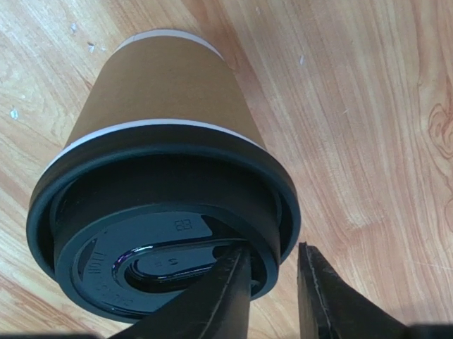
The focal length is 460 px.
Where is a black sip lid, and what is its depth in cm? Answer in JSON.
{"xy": [165, 192], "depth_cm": 12.2}
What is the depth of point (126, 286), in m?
0.146
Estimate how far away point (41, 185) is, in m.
0.130
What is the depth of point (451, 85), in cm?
24.9
